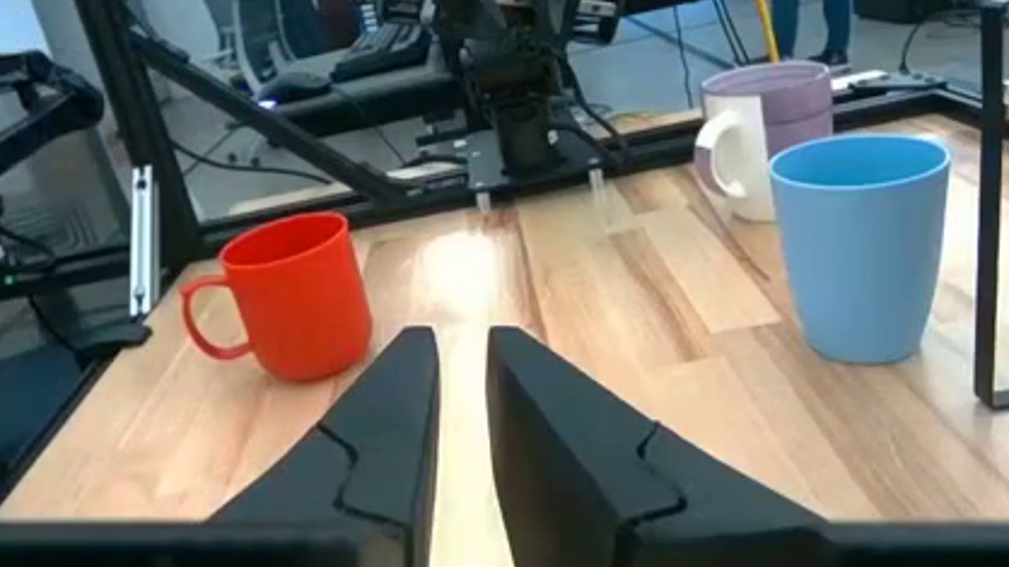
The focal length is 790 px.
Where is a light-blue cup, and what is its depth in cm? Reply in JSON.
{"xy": [829, 213], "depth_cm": 36.7}
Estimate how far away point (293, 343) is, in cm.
49.4
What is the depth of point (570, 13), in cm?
57.9
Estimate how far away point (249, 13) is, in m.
4.907
